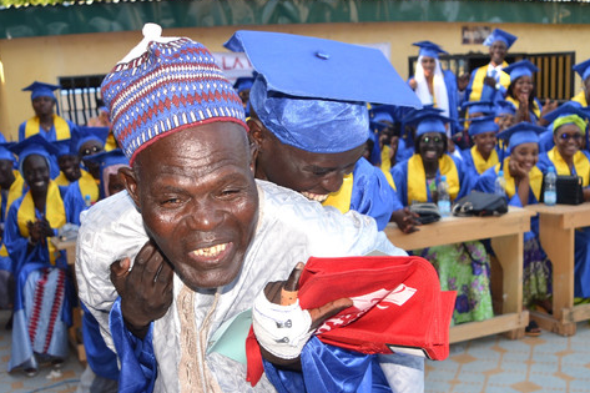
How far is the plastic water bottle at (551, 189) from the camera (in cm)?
580.5
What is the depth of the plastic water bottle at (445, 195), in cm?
566.0
